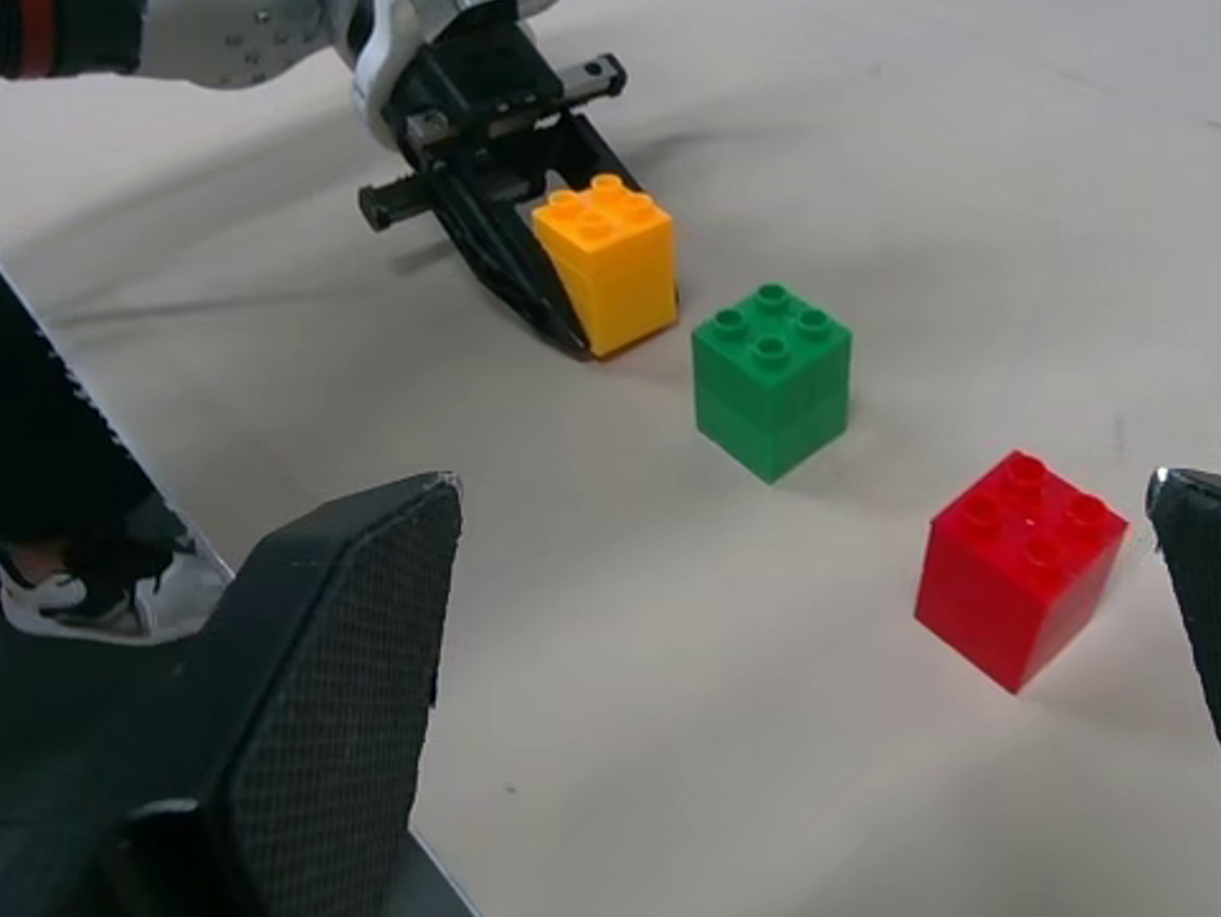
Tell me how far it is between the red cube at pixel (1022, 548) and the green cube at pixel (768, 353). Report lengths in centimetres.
7.9
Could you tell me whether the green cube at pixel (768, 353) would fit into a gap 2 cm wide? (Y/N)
N
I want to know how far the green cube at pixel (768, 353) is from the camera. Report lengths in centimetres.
25.0
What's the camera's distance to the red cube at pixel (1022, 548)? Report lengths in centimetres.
20.4
